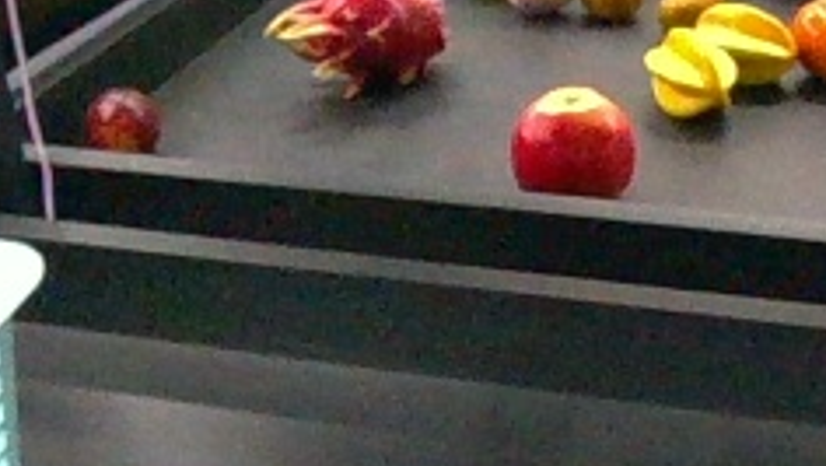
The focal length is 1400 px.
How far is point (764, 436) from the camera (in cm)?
80.3
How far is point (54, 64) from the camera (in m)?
1.185
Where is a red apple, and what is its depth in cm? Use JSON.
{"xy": [568, 138], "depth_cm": 106.1}
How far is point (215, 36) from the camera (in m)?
1.412
